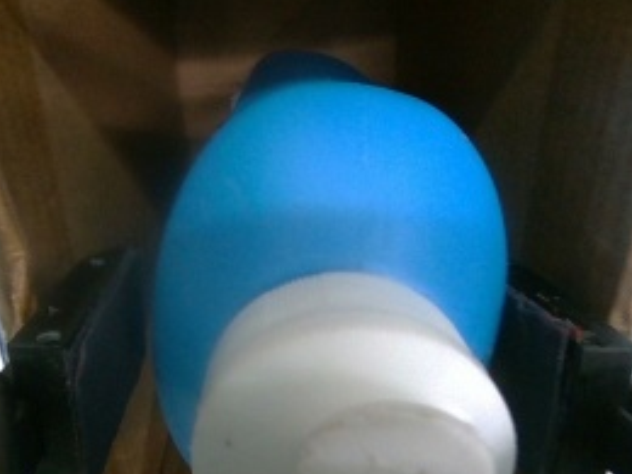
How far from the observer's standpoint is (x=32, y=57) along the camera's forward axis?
0.093 meters

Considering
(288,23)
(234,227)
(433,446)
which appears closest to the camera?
(433,446)

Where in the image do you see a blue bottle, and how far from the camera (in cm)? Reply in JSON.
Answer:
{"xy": [336, 212], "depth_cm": 7.4}

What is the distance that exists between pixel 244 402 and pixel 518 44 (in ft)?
0.327

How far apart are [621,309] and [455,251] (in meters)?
0.021

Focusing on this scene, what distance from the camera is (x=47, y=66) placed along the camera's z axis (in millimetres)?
99

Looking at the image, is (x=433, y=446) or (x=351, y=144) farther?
(x=351, y=144)

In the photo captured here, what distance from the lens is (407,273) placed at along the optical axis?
75mm

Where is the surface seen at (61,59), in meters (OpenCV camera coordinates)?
(-0.054, -0.038, 0.106)

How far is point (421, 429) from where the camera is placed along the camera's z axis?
0.174 feet

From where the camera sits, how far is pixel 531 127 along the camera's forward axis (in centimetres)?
11.3

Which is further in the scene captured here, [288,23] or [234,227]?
[288,23]

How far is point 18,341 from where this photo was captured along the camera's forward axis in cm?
6.4

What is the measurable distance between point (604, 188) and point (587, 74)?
19 millimetres

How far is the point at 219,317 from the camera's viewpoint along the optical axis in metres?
0.074

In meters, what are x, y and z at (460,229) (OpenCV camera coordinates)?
(0.020, -0.001, 0.079)

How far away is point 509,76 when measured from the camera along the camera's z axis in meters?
0.105
